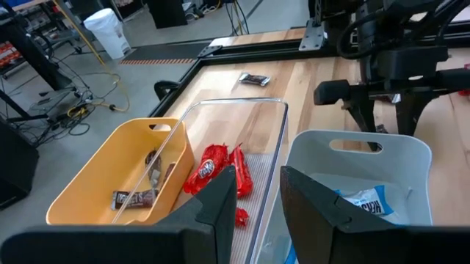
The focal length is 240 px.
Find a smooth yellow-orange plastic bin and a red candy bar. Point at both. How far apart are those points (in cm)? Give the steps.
Smooth yellow-orange plastic bin: at (111, 172), depth ~ 40.1 cm
Red candy bar: at (237, 157), depth ~ 36.5 cm
Difference in the image plane ~ 21.5 cm
Depth difference = 40.1 - 36.5 = 3.6 cm
Distance = sqrt(difference in the image plane**2 + depth difference**2) = sqrt(21.5**2 + 3.6**2) = 21.8 cm
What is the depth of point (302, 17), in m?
2.91
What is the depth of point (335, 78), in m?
0.49
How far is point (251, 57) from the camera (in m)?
0.63
